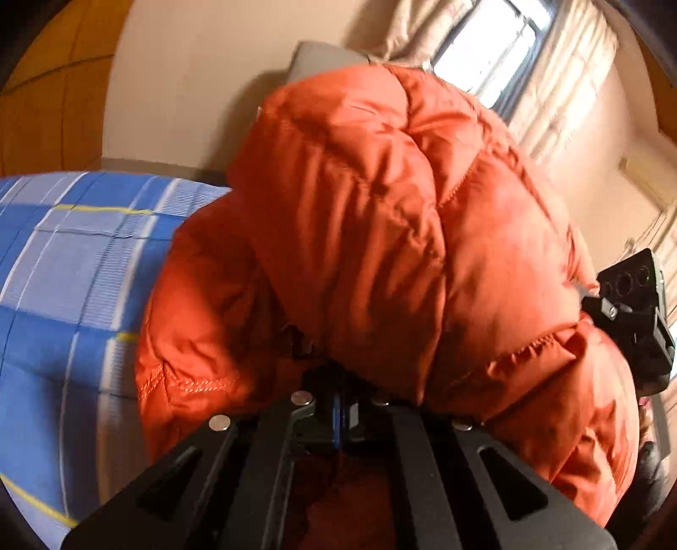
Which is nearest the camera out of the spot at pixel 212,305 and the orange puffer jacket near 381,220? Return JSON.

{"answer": "orange puffer jacket near 381,220"}

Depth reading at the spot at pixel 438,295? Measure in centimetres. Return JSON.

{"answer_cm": 6.1}

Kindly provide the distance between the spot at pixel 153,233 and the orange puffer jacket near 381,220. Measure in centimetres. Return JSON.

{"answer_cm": 25.8}

